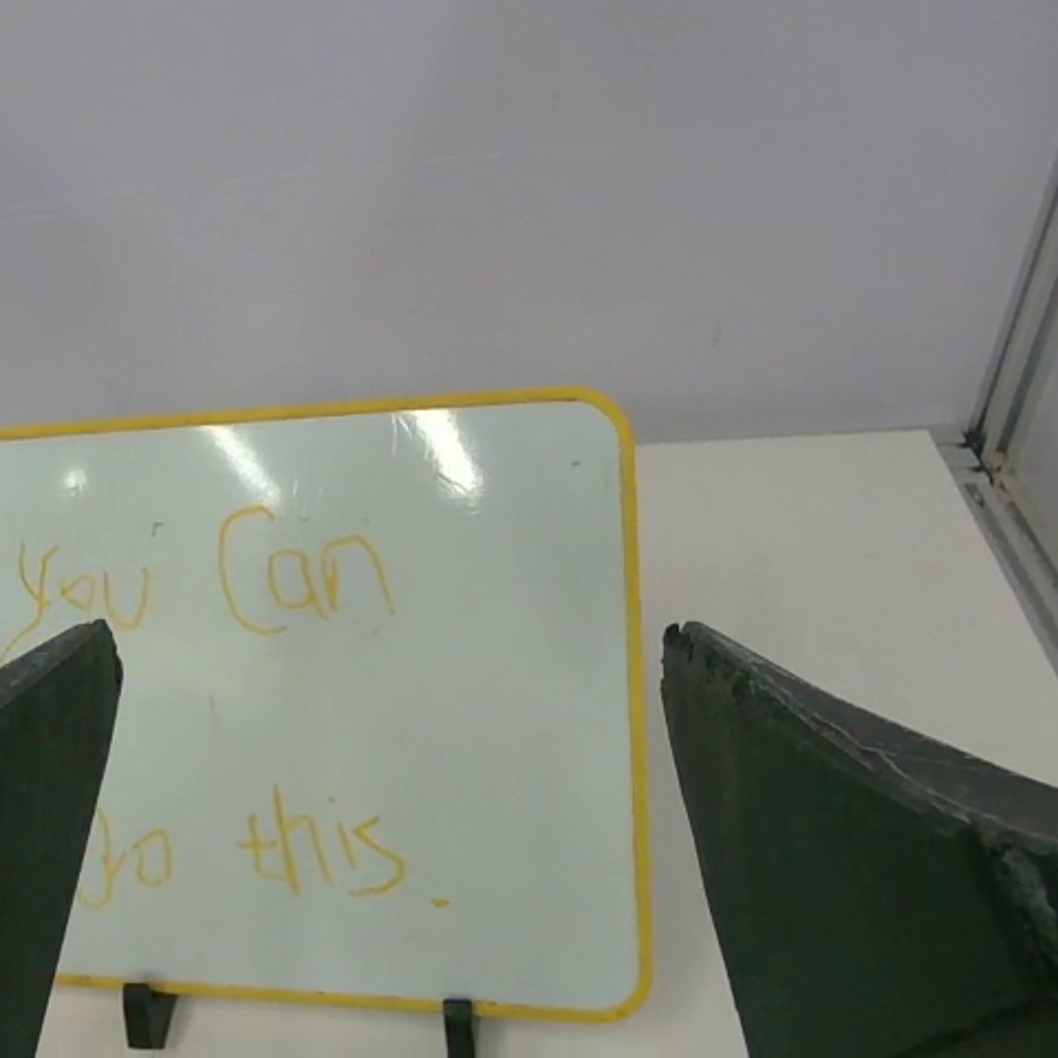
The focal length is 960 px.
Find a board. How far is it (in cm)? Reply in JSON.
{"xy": [351, 563], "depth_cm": 41.5}
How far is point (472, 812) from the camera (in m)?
0.417
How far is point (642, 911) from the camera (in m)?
0.406
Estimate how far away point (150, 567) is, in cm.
43.5
